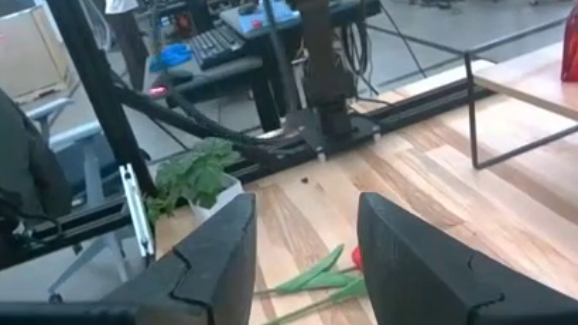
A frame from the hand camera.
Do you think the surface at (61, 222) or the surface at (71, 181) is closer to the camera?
the surface at (61, 222)

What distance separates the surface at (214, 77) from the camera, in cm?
127.8 cm

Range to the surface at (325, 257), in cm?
59.4 cm

